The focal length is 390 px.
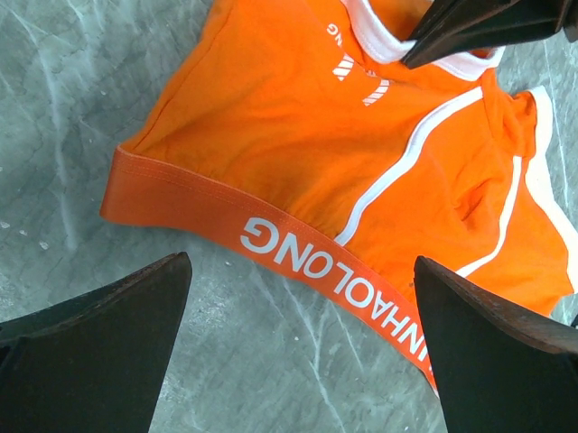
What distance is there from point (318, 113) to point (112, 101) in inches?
3.93

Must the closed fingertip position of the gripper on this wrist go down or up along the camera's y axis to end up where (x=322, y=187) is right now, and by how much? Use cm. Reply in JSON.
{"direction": "up", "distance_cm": 3.4}

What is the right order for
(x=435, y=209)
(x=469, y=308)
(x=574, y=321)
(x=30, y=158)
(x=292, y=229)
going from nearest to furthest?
(x=469, y=308), (x=30, y=158), (x=292, y=229), (x=435, y=209), (x=574, y=321)

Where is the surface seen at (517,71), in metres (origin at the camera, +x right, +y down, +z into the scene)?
(0.181, -0.115, 0.294)

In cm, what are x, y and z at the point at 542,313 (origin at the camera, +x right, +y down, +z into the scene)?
(22.1, 8.5, 32.2)

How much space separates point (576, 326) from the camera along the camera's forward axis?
1.211ft

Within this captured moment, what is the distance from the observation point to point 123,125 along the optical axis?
0.181 metres

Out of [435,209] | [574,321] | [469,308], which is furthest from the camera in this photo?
[574,321]

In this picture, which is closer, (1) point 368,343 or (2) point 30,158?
(2) point 30,158

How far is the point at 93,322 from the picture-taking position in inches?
3.50

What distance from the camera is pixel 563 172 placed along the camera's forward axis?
0.334 meters

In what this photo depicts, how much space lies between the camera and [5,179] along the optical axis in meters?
0.165

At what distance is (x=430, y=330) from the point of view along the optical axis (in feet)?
0.406

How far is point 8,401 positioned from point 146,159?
11.7 cm

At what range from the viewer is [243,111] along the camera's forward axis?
0.625 feet

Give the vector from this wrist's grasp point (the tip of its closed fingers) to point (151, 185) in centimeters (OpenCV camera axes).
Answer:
(-6.4, -3.2, 2.5)

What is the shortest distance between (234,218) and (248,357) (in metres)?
0.082

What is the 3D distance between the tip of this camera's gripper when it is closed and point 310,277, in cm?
7.5

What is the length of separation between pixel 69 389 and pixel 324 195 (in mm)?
153

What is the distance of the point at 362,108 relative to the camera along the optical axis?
22.2 centimetres

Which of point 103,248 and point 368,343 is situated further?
point 368,343

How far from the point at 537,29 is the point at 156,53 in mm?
192

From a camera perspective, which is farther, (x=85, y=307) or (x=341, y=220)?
(x=341, y=220)

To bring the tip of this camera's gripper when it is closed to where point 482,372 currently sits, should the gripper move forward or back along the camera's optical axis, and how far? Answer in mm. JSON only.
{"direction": "back", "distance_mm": 64}

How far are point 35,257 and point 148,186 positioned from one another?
2.19 inches

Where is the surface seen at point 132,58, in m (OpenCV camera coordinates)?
(-0.070, -0.071, 0.180)

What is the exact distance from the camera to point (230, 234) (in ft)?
0.644
